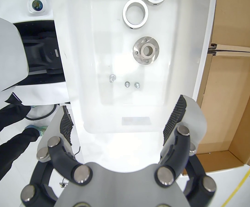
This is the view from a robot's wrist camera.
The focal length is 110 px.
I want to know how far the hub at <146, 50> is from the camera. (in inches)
9.1 in
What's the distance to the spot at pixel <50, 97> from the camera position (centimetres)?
62.1 cm
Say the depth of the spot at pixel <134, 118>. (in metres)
0.248 m
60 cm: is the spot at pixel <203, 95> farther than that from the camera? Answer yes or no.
no
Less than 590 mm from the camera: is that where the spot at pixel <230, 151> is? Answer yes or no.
yes
